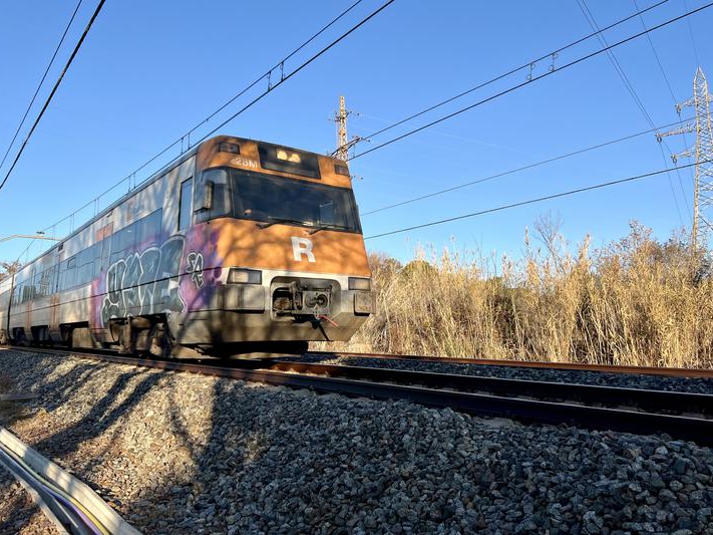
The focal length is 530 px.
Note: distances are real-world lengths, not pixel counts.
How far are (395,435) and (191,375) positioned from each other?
478cm

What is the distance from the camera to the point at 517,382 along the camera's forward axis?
584 cm

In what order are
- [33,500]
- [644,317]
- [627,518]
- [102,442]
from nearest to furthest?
[627,518], [33,500], [102,442], [644,317]

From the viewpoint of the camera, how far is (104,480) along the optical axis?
443 centimetres

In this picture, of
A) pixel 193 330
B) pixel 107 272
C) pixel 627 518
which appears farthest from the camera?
pixel 107 272

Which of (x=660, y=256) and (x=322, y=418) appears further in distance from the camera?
(x=660, y=256)

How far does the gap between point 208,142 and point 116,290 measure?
4275 millimetres

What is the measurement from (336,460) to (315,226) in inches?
214

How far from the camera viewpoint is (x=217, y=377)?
7227 millimetres

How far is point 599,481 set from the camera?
264cm

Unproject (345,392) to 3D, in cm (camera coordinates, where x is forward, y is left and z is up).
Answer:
(565, 12, -134)

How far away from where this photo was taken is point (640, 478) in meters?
2.58

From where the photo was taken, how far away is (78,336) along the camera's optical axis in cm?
1415

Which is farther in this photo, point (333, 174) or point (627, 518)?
point (333, 174)

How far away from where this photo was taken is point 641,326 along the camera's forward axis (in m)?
9.44

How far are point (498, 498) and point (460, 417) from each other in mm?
1209

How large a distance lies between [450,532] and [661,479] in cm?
103

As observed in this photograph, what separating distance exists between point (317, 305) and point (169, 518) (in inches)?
191

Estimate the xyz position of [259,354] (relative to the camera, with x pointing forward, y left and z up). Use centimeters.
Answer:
(911, 168, -151)

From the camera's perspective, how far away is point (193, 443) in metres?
4.89

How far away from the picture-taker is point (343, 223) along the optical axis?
9.17 meters

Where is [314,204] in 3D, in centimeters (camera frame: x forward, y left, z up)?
(891, 71, 107)

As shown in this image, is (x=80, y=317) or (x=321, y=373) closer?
(x=321, y=373)
